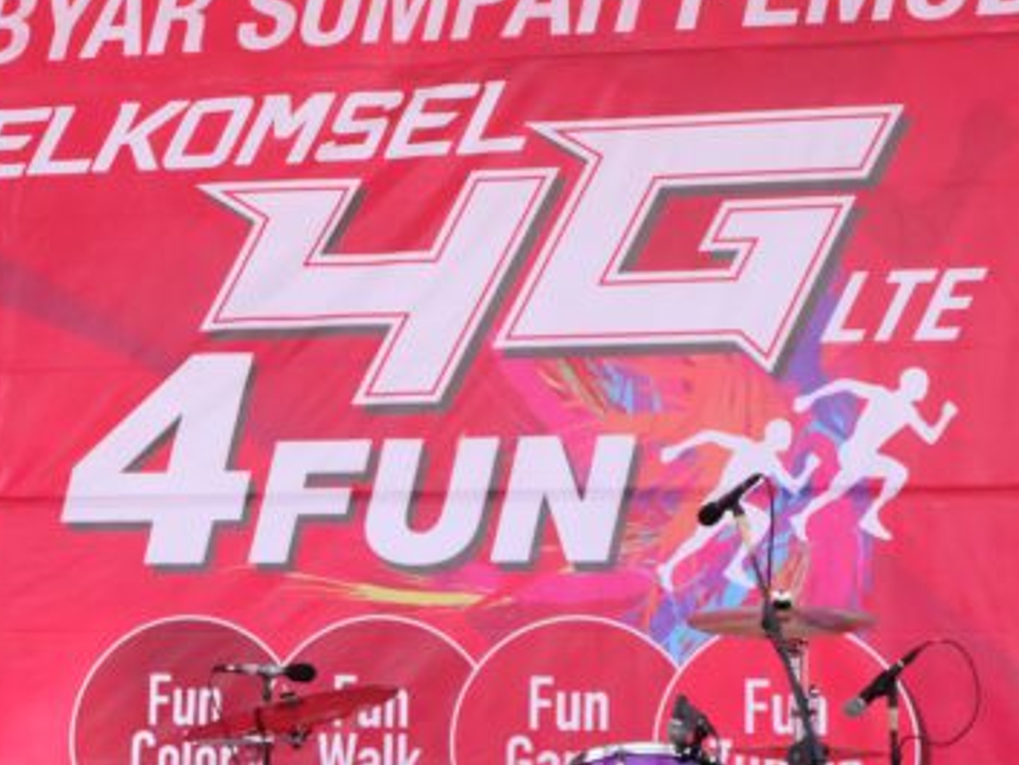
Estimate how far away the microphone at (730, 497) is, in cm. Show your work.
Edge pixels: (697, 520), (764, 479)
Physical span parallel to the image plane: about 15.7 cm
Apparent span = sqrt((764 - 697)^2 + (520 - 479)^2) = 79 px
Focal length: about 2960 px
Distance = focal length * physical span / apparent span = 2960 * 15.7 / 79 = 588.3 cm
